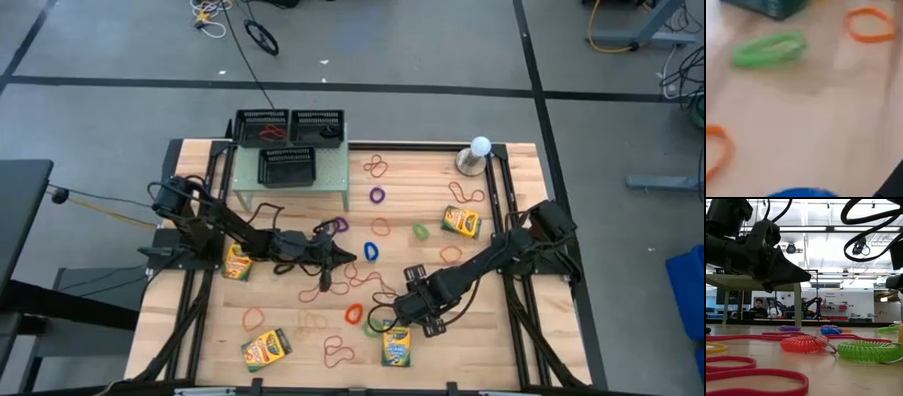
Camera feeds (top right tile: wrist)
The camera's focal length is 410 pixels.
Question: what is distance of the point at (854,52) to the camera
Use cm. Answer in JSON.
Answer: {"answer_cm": 35.6}

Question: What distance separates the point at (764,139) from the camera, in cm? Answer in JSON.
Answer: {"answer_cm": 26.6}

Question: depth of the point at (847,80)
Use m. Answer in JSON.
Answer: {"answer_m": 0.321}

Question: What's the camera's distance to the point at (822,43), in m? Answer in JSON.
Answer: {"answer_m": 0.366}

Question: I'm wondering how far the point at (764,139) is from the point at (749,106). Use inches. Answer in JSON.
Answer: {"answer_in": 1.4}

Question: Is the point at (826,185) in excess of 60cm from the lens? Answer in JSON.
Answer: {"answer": false}

